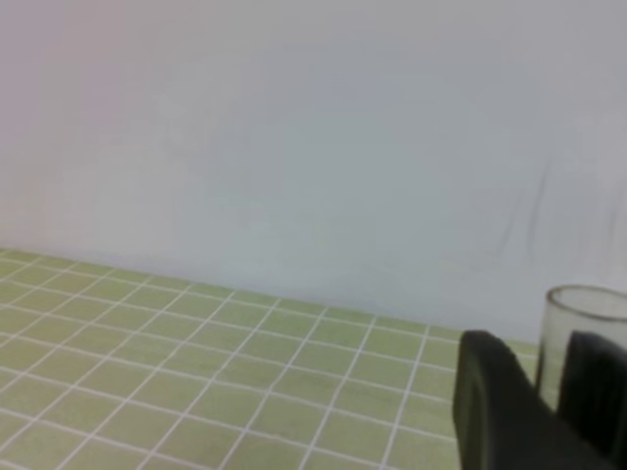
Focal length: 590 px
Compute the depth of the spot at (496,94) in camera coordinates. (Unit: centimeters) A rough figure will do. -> 45
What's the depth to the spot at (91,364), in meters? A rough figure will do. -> 0.48
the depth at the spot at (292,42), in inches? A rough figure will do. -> 19
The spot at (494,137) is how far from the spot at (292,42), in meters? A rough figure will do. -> 0.18
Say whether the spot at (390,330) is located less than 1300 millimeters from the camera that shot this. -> yes
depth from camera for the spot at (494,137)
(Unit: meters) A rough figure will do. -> 0.47
